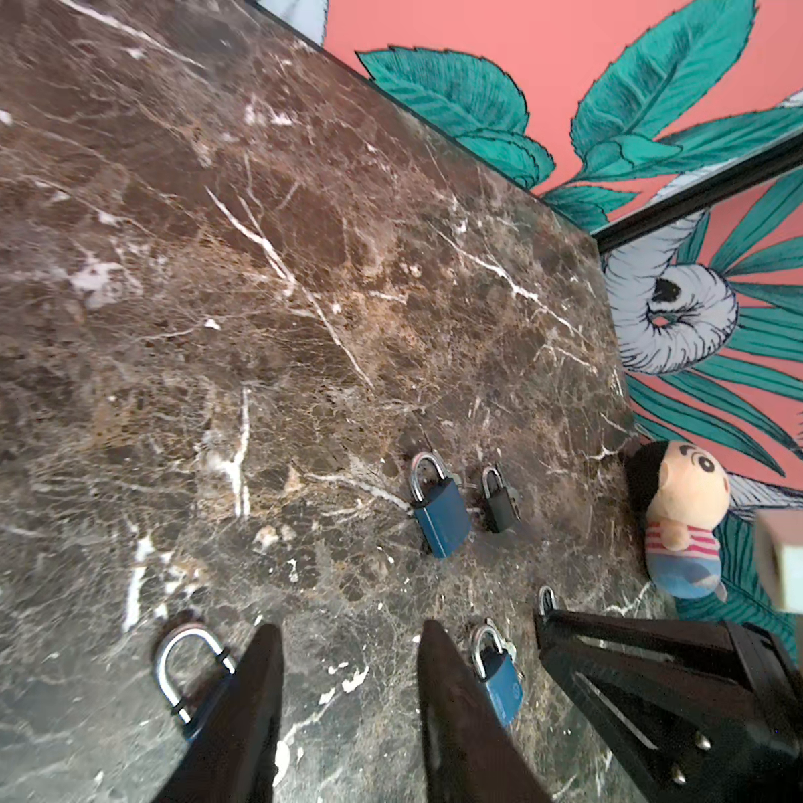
**Question:** Find the distance between the small blue padlock @ (439, 508) and the camera. Answer in centimeters. Round it. Write numbers in words.
**Answer:** Thirty-four centimetres

**Question:** left or right to line up w/ the small black padlock @ (502, 514)?
**Answer:** Right

**Question:** Tell me which way, left or right, the TCP should go for the large blue padlock @ (190, 631).
**Answer:** Left

**Question:** what's the side-to-side gap from the fingers to the small blue padlock @ (439, 508)
Answer in centimeters. Round it. Write numbers in words.
**Answer:** Right by seven centimetres

